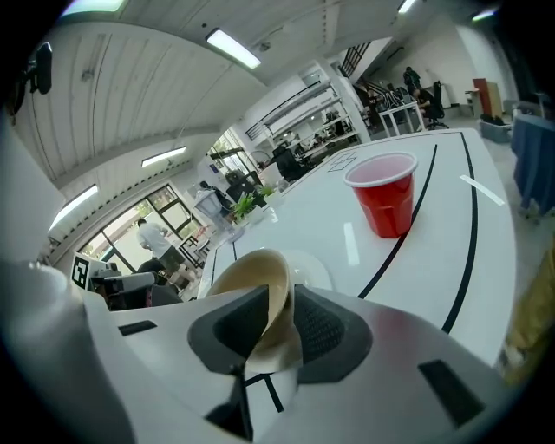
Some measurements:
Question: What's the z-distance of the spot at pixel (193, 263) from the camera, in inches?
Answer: Approximately 106.2 in.

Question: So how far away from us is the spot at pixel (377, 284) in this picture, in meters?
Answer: Close to 0.097 m.

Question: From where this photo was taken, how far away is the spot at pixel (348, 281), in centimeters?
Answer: 11.8 cm from the camera.

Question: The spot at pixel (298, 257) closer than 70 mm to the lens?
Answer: No

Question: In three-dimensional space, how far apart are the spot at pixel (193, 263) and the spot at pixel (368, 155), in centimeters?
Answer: ~347.0 cm

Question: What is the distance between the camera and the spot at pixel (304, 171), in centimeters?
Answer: The camera is 279.0 cm from the spot at pixel (304, 171).

